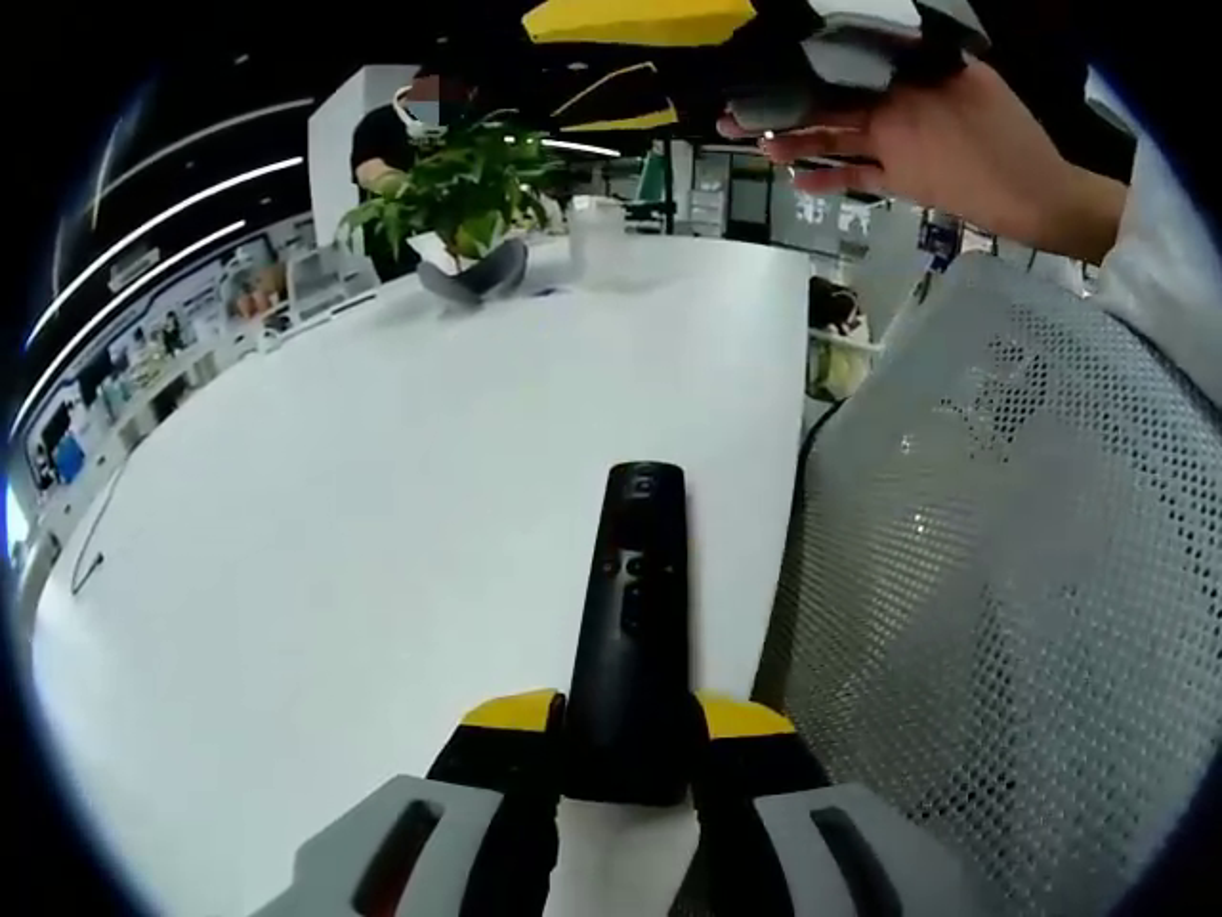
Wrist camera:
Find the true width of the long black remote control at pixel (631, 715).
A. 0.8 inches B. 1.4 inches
B.
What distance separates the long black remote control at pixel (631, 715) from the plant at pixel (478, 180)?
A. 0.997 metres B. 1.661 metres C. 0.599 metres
C.
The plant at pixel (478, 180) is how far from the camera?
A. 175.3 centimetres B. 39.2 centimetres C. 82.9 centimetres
B.
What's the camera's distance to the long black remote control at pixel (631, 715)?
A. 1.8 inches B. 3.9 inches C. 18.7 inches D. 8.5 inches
B.
